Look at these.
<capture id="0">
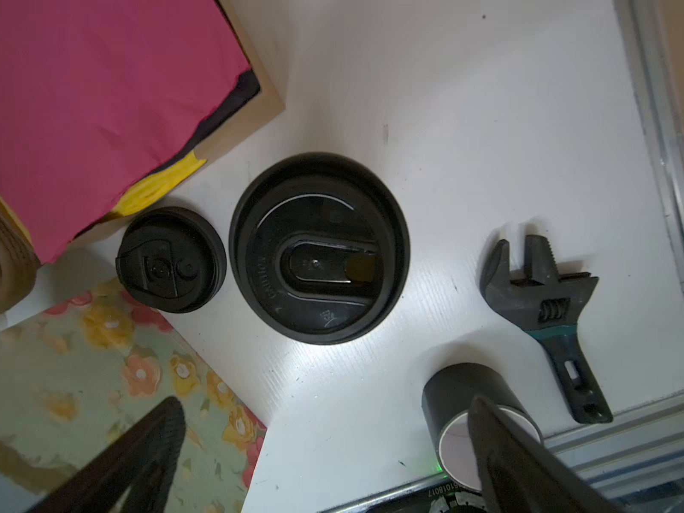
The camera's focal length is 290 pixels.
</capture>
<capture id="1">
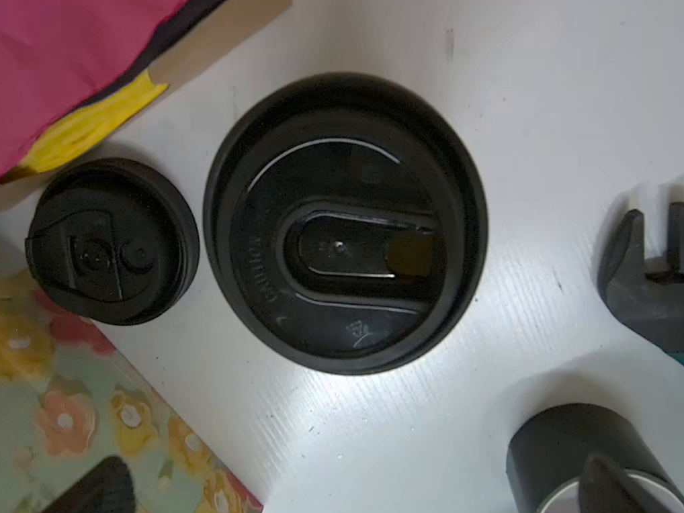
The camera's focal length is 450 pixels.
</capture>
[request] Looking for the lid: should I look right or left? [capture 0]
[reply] Left.
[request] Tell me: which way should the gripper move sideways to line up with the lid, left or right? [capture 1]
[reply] Left.
